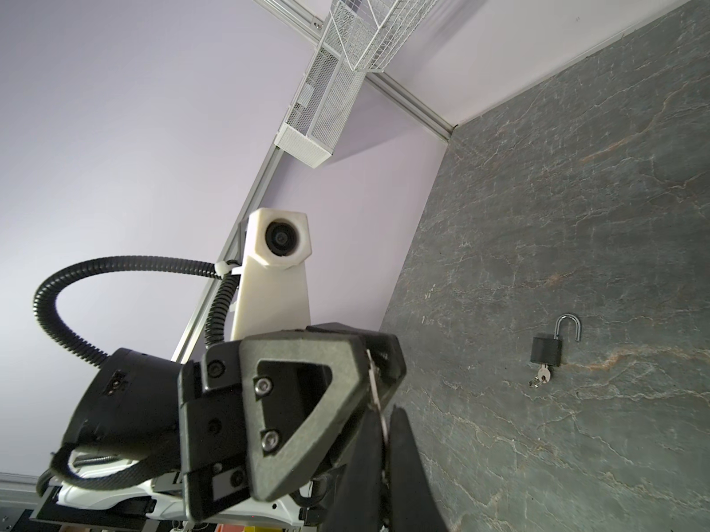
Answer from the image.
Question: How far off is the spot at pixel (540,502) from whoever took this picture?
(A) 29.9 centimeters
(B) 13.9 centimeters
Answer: A

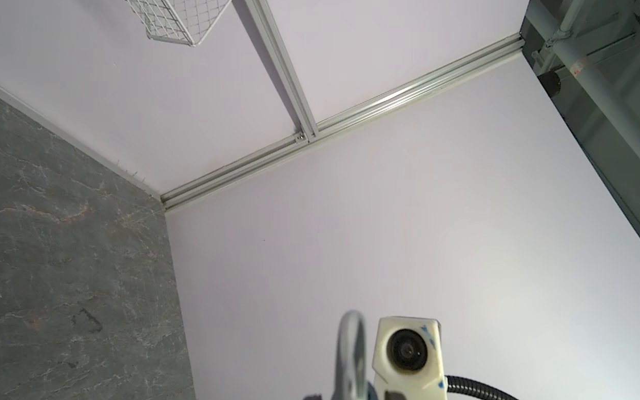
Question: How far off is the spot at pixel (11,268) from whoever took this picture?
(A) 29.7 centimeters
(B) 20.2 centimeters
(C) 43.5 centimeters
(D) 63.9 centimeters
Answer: C

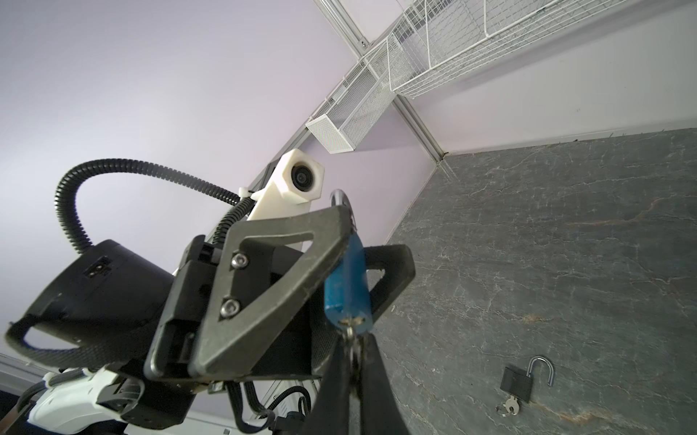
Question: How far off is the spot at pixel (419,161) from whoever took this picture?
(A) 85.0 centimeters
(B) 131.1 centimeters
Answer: A

